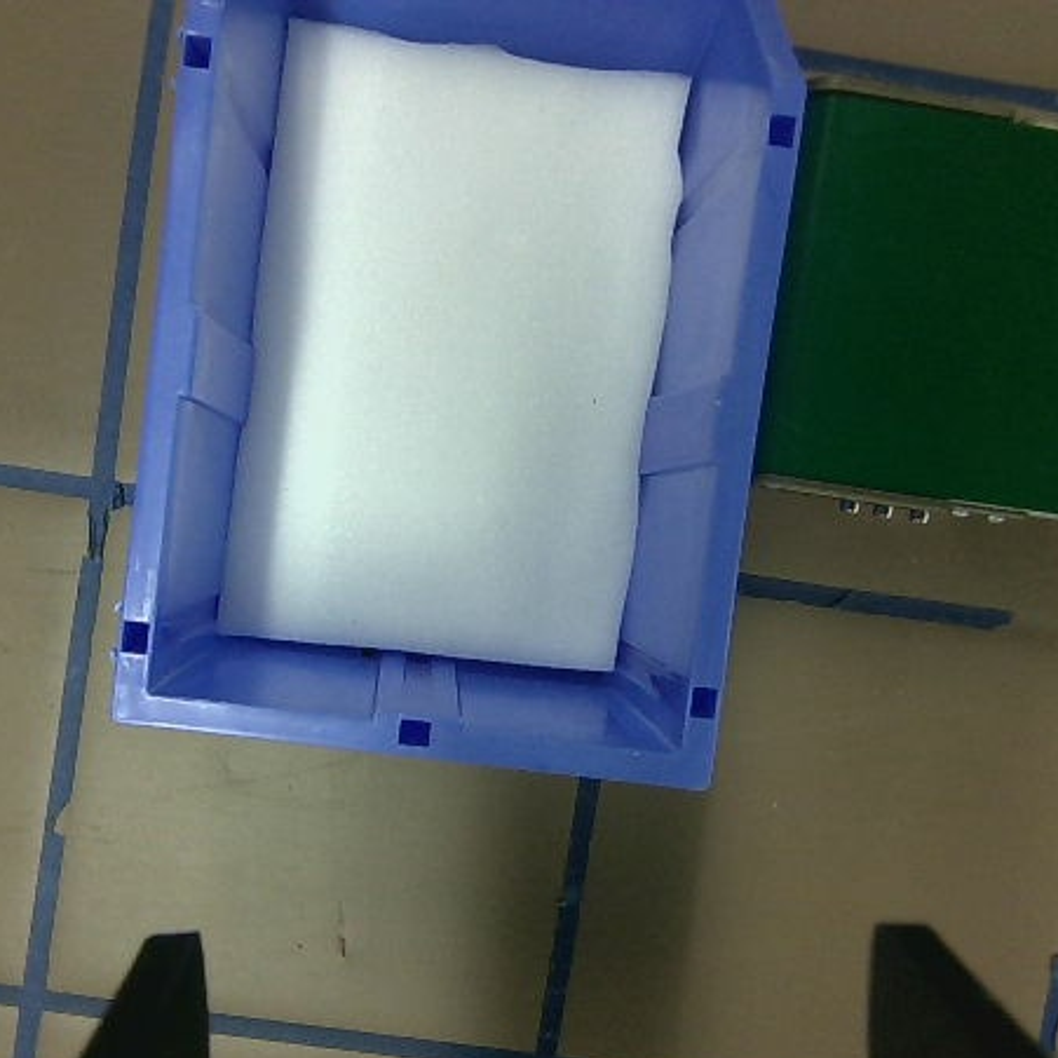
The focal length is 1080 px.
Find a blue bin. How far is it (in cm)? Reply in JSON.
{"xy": [639, 721], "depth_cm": 39.9}
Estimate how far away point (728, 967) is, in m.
0.50
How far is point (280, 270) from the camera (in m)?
0.45
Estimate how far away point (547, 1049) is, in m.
0.50
